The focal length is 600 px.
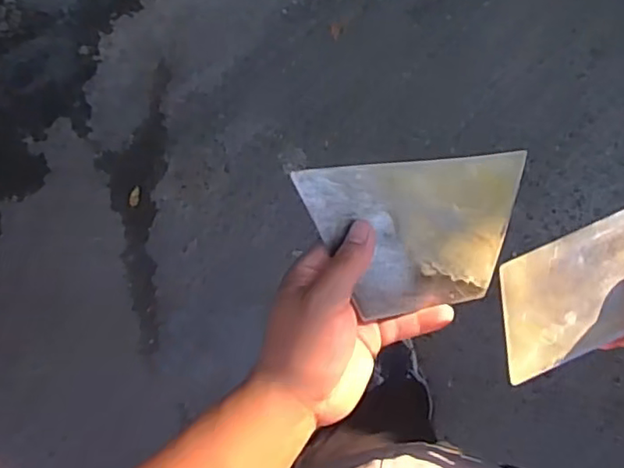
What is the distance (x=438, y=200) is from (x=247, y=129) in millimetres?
1159

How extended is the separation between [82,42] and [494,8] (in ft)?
3.467

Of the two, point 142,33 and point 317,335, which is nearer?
point 317,335

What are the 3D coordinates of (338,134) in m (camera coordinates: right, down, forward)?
(0.069, -0.246, 1.495)

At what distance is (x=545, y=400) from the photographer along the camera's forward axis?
1.317m

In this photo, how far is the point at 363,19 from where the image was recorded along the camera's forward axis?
1.501m

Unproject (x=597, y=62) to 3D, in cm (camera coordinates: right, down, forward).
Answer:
(69.8, -42.2, 138.4)

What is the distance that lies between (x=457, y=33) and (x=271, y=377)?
1.315 m

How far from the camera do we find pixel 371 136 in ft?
4.906

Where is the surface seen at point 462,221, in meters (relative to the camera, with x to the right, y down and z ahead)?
(0.111, -0.009, 0.432)

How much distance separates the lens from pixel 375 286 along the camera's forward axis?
1.388 ft

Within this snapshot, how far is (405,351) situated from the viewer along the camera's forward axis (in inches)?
51.86

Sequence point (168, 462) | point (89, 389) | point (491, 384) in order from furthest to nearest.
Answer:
1. point (89, 389)
2. point (491, 384)
3. point (168, 462)

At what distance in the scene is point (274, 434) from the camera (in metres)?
0.375

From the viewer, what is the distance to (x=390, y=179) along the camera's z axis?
41.5 centimetres

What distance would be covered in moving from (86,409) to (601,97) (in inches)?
56.91

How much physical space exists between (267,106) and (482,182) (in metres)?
1.149

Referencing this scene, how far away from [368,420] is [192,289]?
536 millimetres

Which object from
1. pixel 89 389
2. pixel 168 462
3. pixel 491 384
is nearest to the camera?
pixel 168 462

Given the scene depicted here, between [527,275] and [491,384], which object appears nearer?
[527,275]

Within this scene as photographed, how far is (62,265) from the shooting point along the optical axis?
161.5 centimetres

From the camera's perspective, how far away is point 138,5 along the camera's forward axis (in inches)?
64.01

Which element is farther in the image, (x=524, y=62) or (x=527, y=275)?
(x=524, y=62)
